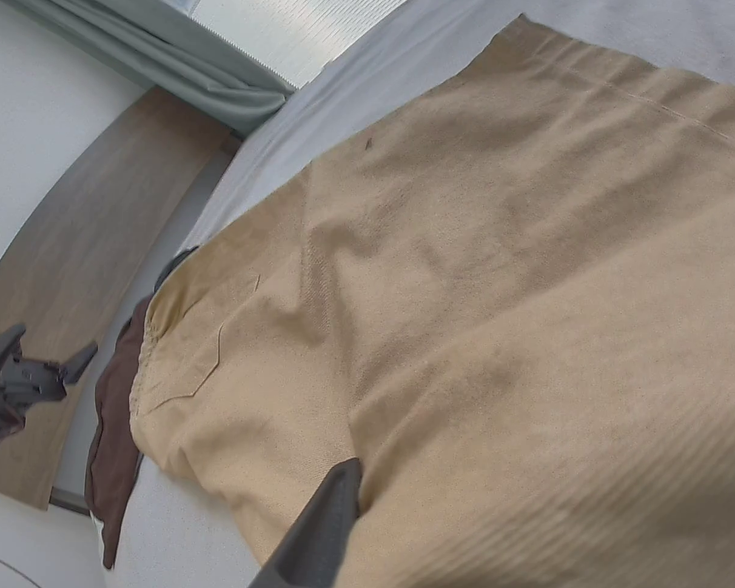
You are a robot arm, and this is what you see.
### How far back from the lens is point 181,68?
89.9 centimeters

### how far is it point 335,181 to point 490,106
12.9 centimeters

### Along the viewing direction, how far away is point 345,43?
93.5 centimeters

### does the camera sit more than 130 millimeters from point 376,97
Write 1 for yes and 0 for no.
1

